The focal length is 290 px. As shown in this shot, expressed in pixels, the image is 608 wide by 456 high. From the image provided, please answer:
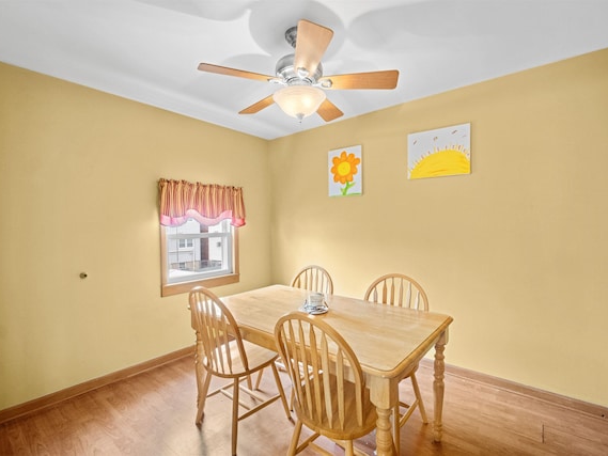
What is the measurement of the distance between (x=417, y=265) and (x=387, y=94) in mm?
1563

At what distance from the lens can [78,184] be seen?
7.81 ft

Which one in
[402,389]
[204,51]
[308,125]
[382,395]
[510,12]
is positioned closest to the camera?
[382,395]

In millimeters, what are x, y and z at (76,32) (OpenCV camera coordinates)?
(-1347, -1158, 1773)

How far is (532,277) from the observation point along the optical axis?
2.16 meters

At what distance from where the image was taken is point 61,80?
231 centimetres

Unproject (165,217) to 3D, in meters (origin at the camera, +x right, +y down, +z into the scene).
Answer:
(-1.31, -0.10, 2.82)

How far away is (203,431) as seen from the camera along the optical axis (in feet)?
6.27

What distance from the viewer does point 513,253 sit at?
87.9 inches

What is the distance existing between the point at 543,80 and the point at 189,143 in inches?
122

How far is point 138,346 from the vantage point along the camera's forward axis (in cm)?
270

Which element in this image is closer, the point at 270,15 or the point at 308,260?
the point at 270,15

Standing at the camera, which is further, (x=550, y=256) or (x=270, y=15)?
(x=550, y=256)

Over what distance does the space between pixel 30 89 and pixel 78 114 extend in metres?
0.30

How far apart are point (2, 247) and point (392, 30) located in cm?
292

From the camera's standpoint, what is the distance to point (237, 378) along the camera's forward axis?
177 centimetres

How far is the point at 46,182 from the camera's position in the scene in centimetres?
223

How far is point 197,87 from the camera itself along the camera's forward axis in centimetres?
246

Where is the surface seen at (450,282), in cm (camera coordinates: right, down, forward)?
(127, 47, 253)

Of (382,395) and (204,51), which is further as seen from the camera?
(204,51)

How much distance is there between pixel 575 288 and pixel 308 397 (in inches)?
79.4

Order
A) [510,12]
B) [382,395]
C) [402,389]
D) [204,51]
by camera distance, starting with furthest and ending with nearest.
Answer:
[402,389], [204,51], [510,12], [382,395]

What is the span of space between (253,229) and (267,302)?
1707 mm
